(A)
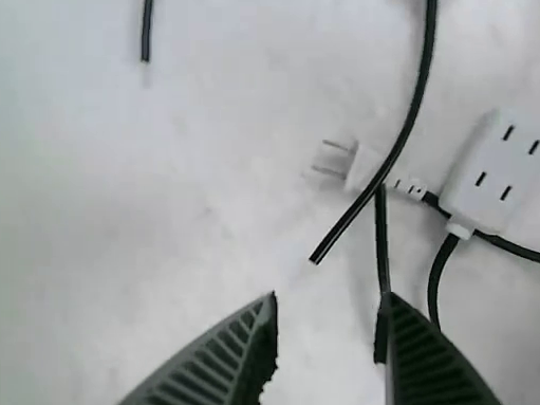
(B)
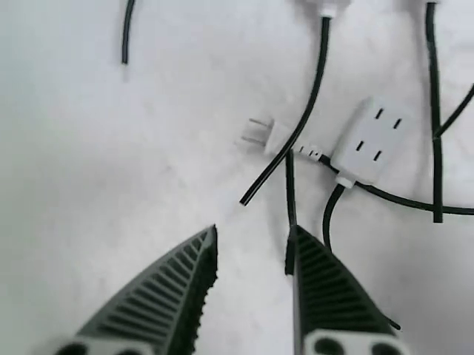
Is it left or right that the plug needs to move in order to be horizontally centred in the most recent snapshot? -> left
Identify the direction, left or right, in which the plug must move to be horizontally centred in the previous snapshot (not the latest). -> left
